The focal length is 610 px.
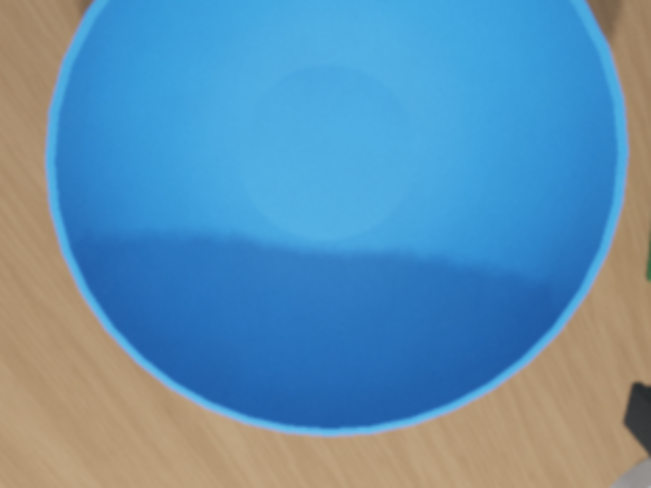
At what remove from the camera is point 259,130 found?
26.9cm

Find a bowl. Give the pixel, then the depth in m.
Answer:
(336, 153), 0.273 m

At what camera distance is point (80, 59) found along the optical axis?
194 mm

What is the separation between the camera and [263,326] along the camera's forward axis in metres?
0.277

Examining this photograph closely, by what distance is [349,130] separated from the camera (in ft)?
0.885

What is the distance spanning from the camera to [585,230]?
226mm

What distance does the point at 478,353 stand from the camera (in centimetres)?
25.0

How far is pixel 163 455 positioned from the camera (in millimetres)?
339

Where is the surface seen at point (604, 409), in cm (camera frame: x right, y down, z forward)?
(14.6, 8.8, 33.0)

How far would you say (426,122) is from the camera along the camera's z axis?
268 millimetres
